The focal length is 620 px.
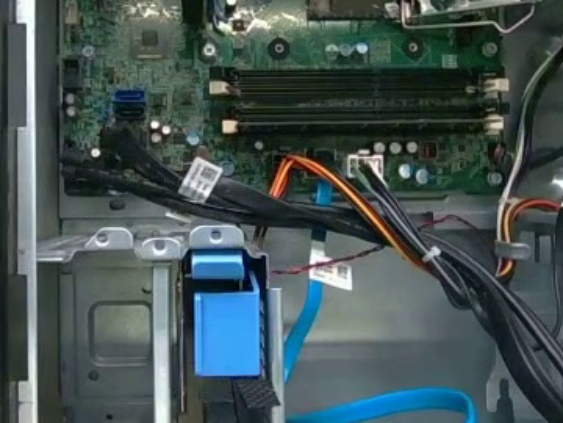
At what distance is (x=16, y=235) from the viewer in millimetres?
178

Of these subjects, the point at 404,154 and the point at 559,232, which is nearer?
the point at 559,232

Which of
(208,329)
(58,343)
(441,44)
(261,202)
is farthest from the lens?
(441,44)

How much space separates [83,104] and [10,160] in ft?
0.512

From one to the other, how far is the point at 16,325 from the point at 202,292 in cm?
5.8

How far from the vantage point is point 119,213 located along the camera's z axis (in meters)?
0.338

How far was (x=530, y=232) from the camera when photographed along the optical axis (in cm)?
33.7

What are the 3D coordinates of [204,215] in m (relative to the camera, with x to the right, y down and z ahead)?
(-0.035, 0.002, 0.278)

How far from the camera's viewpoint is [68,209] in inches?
13.04

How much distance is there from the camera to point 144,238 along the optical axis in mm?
195

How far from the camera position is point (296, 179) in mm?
318

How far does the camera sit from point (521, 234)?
0.343 metres

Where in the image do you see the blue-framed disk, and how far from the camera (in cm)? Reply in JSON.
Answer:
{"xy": [227, 326], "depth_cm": 20.0}

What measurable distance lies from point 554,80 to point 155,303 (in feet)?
0.923

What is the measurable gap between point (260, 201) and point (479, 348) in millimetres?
182

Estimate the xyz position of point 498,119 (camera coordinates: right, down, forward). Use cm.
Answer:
(11.2, -4.9, 34.0)

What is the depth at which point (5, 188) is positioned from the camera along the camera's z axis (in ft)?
0.569

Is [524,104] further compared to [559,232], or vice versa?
[524,104]
